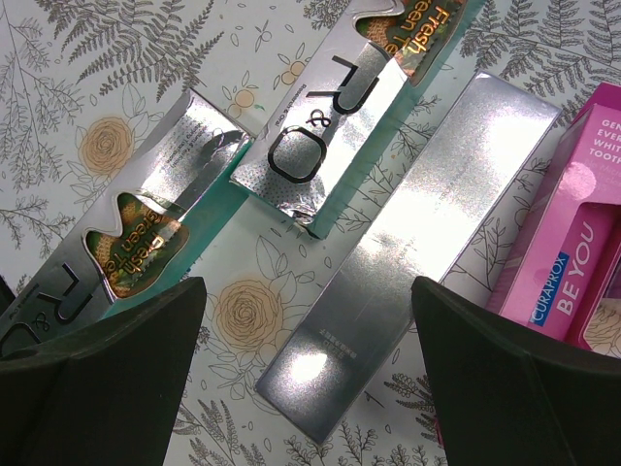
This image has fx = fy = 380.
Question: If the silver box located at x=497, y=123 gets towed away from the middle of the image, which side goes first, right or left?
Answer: right

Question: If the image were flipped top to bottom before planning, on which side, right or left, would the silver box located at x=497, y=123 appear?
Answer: right

